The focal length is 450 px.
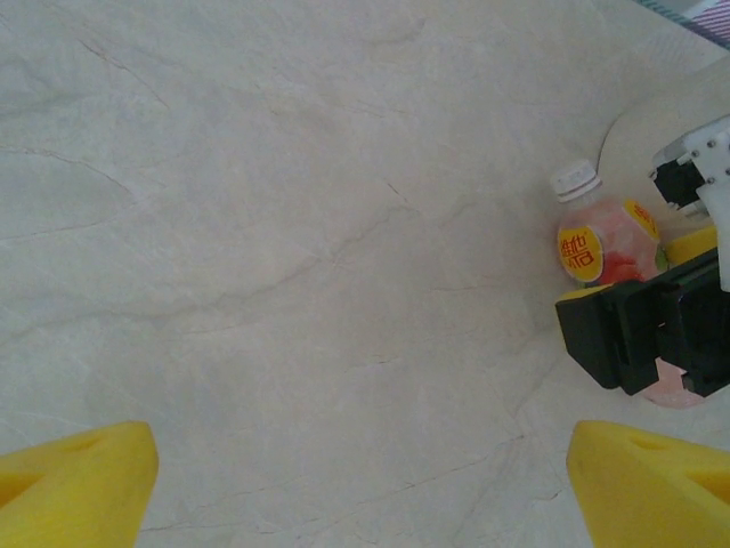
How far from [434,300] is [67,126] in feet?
0.771

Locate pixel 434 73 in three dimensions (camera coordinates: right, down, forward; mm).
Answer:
(56, -150, 333)

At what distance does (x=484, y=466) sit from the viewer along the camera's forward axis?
306 millimetres

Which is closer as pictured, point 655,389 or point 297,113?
point 297,113

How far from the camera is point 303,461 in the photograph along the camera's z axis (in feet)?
0.837

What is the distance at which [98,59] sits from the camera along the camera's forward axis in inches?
9.32

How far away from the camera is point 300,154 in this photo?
0.915 feet

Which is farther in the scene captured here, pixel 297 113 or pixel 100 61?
pixel 297 113

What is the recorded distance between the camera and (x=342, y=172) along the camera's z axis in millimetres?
290

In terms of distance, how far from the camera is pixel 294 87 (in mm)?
283

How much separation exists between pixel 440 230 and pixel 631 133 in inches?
7.85

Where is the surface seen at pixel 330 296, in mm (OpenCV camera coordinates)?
(-17, 13, 275)

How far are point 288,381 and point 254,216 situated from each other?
9.8cm

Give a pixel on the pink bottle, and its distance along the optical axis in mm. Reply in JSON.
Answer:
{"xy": [602, 236], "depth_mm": 313}

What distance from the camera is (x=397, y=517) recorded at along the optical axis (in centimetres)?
27.5

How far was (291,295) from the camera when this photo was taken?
26.5 cm

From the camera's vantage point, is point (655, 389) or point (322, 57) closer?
point (322, 57)

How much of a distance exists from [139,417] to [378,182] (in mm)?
197
